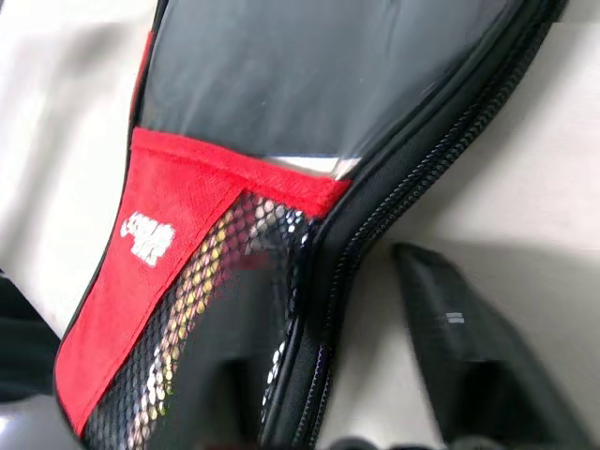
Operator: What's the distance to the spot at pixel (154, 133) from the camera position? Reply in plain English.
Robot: The estimated depth of the spot at pixel (154, 133) from the camera is 6 inches.
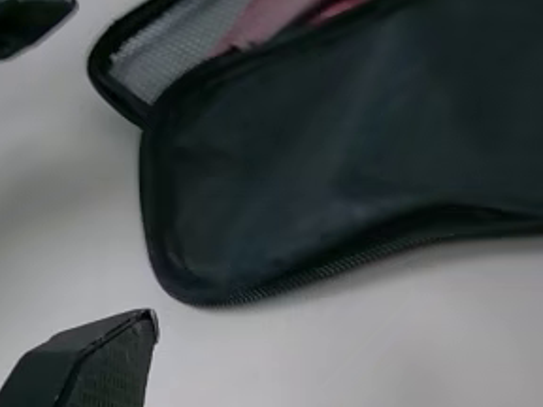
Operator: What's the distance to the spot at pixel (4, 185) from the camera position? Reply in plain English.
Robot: The estimated depth of the spot at pixel (4, 185) from the camera is 13 inches.
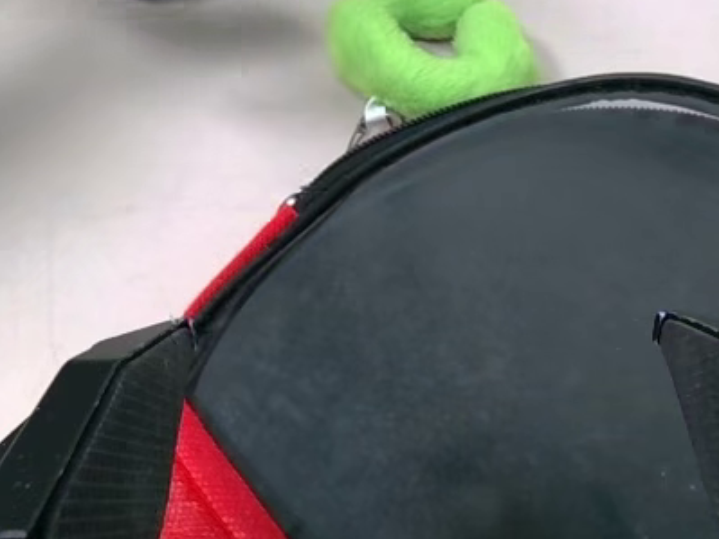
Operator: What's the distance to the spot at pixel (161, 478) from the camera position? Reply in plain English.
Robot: The estimated depth of the spot at pixel (161, 478) from the camera is 3 inches.
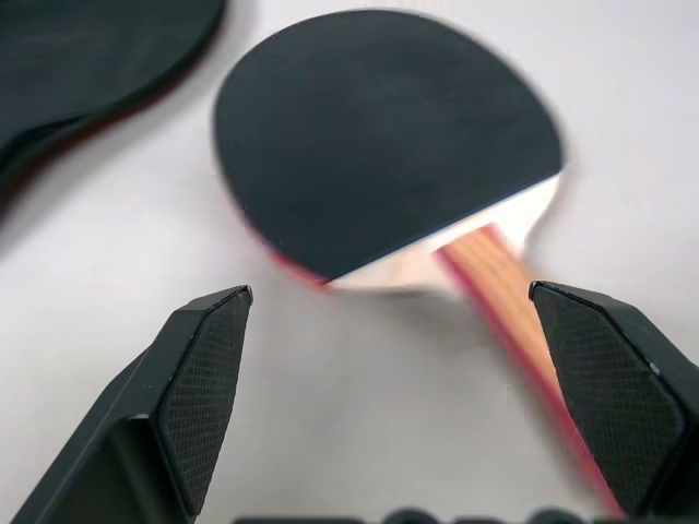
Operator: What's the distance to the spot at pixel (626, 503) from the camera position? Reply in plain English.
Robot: The estimated depth of the spot at pixel (626, 503) from the camera is 3 inches.
